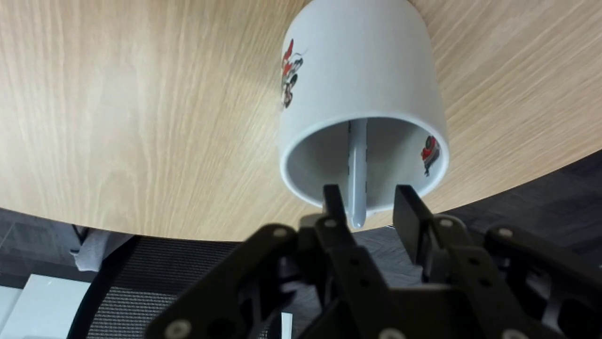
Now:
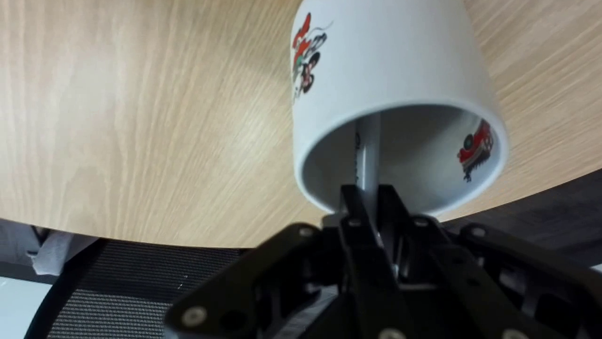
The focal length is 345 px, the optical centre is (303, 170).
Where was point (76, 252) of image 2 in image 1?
[112, 249]
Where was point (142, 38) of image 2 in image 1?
[157, 61]
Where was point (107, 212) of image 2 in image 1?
[137, 211]
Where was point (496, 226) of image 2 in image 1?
[523, 222]
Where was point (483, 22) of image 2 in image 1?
[447, 30]
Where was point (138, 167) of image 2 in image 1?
[161, 169]
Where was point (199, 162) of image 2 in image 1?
[212, 163]
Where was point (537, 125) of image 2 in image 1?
[516, 118]
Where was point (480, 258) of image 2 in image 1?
on the gripper
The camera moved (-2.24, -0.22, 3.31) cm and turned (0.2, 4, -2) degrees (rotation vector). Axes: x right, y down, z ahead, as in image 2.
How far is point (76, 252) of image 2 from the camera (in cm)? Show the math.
Same point in image 1: (112, 249)
Lens distortion: small
Without the rotation = (112, 249) rotated by (-0.2, -4, 2) degrees = (76, 246)
Shift in y = 246 - 252 = -6 px, too small to triangulate
Depth ≈ 70.9 cm
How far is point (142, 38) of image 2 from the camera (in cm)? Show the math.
Same point in image 1: (157, 61)
Lens distortion: small
Without the rotation = (157, 61) rotated by (-0.2, -4, 2) degrees = (132, 53)
Shift in y = 53 - 38 = 15 px
Pixels from centre = 53 - 170 = -117 px
Depth = (focal length · move down - pixels from centre · move ahead) / shift = (345 · (-0.22) - (-117) · 3.31) / 15 = (-75.9 - (-387.27)) / 15 = 311.37 / 15 = 20.8 cm
